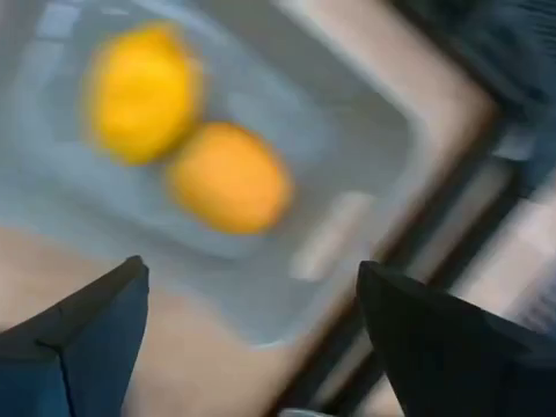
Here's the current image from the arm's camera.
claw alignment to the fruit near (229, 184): 0.008 m to the left, 0.001 m up
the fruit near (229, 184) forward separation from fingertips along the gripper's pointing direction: 0.085 m
